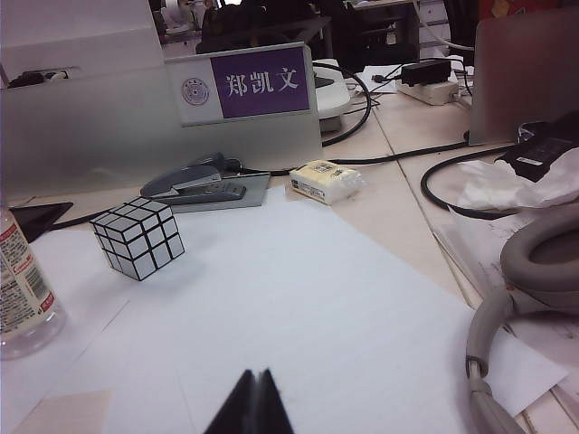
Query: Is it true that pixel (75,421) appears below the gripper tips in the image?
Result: Yes.
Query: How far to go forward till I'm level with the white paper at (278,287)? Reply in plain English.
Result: The gripper's remaining advance to be level with the white paper at (278,287) is 219 mm.
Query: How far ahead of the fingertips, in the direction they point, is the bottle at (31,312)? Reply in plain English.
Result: In the gripper's forward direction, the gap from the tips to the bottle at (31,312) measures 176 mm.
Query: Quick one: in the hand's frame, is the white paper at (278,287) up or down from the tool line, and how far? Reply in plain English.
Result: The up/down offset of the white paper at (278,287) from the tool axis, in the gripper's frame, is 166 mm down.
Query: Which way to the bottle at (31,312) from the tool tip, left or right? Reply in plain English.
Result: In this image, the bottle at (31,312) sits on the gripper's left.
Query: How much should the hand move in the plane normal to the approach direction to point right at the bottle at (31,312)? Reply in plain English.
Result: The sideways and vertical offset from the gripper's axis to the bottle at (31,312) is 207 mm left and 158 mm down.
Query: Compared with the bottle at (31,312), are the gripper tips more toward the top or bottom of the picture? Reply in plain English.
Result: The gripper tips are nearer the bottom of the picture than the bottle at (31,312).
